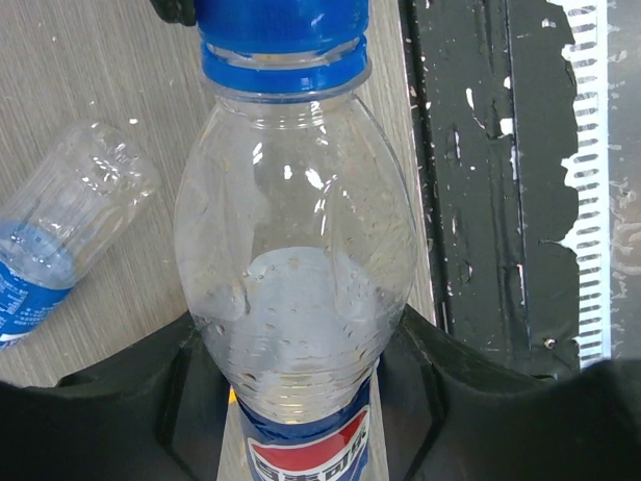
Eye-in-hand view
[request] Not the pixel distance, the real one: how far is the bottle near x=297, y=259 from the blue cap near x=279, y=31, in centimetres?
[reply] 3.9cm
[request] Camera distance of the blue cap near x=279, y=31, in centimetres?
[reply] 6.7cm
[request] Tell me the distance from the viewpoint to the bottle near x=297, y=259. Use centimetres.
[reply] 8.3cm
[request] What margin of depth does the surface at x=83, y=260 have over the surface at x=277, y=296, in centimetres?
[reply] 19.9cm
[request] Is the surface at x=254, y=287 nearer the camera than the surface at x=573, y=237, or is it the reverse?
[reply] the surface at x=254, y=287
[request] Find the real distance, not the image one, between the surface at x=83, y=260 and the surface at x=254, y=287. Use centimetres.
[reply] 24.4cm
